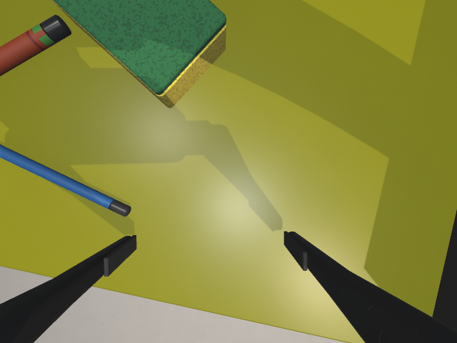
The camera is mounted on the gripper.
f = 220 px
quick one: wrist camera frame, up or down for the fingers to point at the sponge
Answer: Up
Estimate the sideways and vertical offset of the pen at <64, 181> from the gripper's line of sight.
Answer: 0.101 m left and 0.040 m up
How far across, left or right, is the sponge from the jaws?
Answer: 0.031 m left
